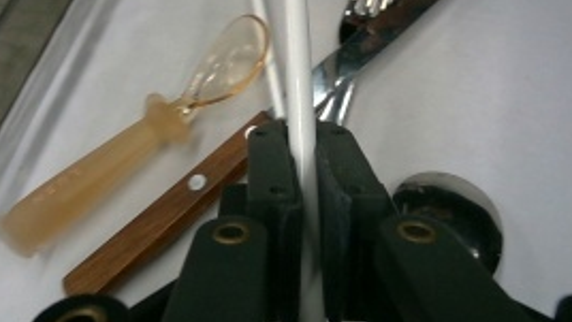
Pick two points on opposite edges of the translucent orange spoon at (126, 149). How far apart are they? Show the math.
True span ≈ 13.3 cm
Edge pixels: (11, 246), (268, 31)
Apparent span = sqrt((268 - 11)^2 + (246 - 31)^2) = 335 px
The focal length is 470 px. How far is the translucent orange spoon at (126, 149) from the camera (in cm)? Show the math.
Depth = focal length * true span / apparent span = 470 * 13.3 / 335 = 18.7 cm
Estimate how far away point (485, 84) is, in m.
0.176
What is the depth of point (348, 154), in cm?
9.2
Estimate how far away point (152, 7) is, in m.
0.221
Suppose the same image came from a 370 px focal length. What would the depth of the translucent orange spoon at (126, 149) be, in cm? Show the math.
Depth = focal length * true span / apparent span = 370 * 13.3 / 335 = 14.7 cm
